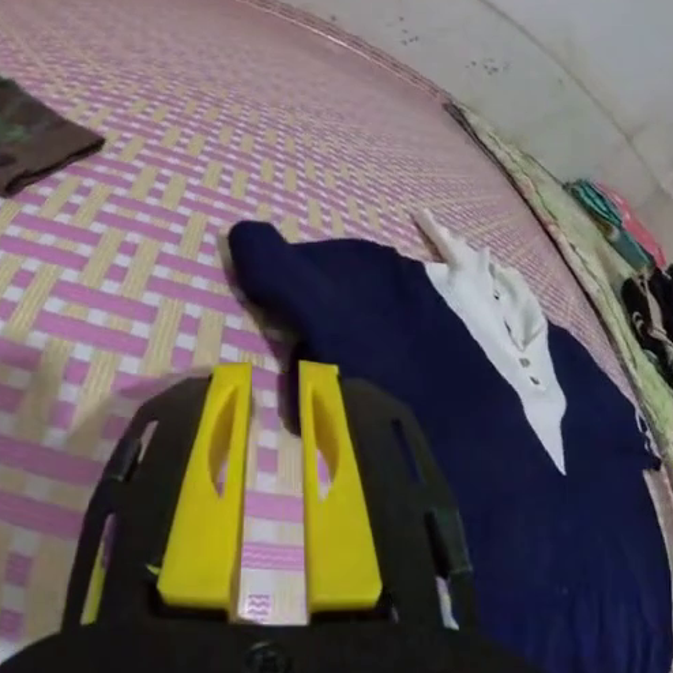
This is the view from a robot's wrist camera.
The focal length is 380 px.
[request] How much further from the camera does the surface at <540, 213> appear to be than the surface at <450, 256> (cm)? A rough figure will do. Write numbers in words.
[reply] Sixty-eight centimetres.
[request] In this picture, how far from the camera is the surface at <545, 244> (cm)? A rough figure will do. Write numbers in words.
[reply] One hundred three centimetres.
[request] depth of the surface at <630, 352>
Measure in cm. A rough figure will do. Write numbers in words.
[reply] Eighty-five centimetres.
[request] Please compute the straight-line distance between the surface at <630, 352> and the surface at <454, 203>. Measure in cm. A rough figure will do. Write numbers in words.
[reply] Sixty-three centimetres.
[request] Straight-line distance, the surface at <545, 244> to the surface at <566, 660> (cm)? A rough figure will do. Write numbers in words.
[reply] One hundred six centimetres.
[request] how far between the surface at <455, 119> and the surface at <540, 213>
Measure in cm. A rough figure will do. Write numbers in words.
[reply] Sixty-four centimetres.
